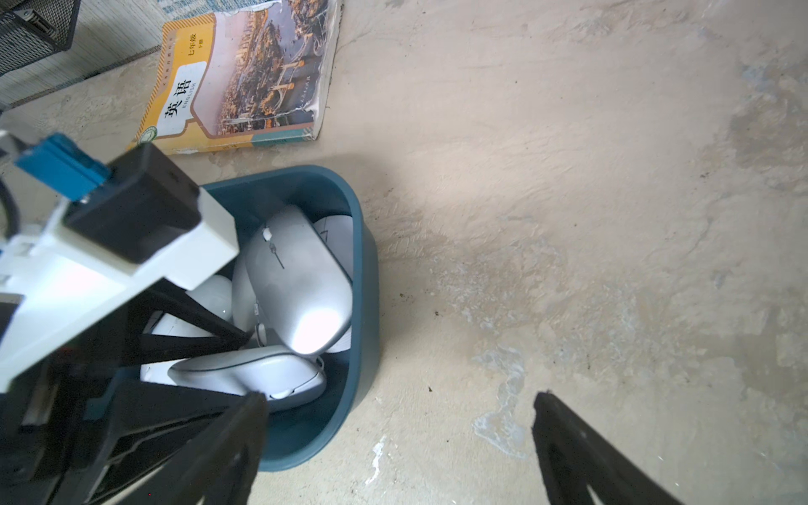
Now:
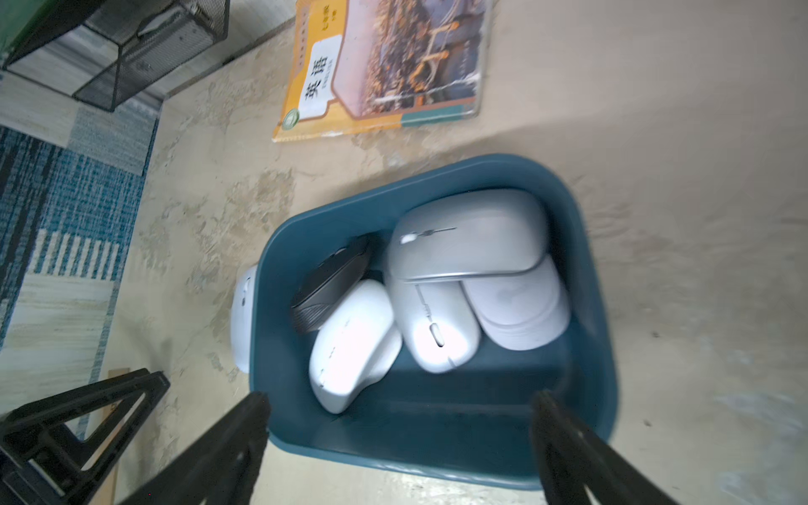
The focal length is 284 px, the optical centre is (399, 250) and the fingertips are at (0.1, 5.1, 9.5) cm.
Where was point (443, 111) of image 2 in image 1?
[287, 133]
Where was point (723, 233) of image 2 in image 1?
[478, 230]
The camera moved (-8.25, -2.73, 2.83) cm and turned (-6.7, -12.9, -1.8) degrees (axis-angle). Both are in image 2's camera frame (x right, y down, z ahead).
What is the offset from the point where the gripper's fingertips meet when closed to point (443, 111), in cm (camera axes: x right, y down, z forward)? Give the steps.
Match in image 1: (287, 133)
Lens distortion: small
Without the rotation = (287, 133) rotated by (6.7, 12.9, 1.8) degrees = (356, 98)
Disparity in x = 356 - 443 = -87 px
Pixels from centre = 356 - 399 = -43 px
Depth = (focal length * move right - pixels from centre * move ahead) / disparity = (284 * (-8.25) - (-43) * 2.83) / (-87) = (-2343 - (-121.69)) / (-87) = -2221.31 / (-87) = 25.5 cm
Right of the camera: about 4.0 cm
Down from the camera: about -11.6 cm
From the fingertips = (right, down, depth) - fingertips = (4.0, -11.6, 25.5) - (0.1, 5.1, 9.5) = (3.9, -16.7, 16.0) cm
Is that point where the fingertips would close? no
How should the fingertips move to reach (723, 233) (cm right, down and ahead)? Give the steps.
Match in image 1: (478, 230)
Lens distortion: small
Without the rotation = (478, 230) rotated by (6.7, 12.9, 1.8) degrees = (556, 196)
Disparity in x = 556 - 723 = -167 px
Pixels from centre = 556 - 399 = 157 px
Depth = (focal length * move right - pixels from centre * move ahead) / disparity = (284 * (-8.25) - 157 * 2.83) / (-167) = (-2343 - 444.31) / (-167) = -2787.31 / (-167) = 16.7 cm
Right of the camera = (x - centre x) * depth / focal length = (723 - 399) * 16.7 / 284 = 19.1 cm
Down from the camera = (y - centre y) * depth / focal length = (233 - 250) * 16.7 / 284 = -1.0 cm
From the fingertips = (right, down, depth) - fingertips = (19.1, -1.0, 16.7) - (0.1, 5.1, 9.5) = (19.0, -6.1, 7.2) cm
Is that point where the fingertips would close? no
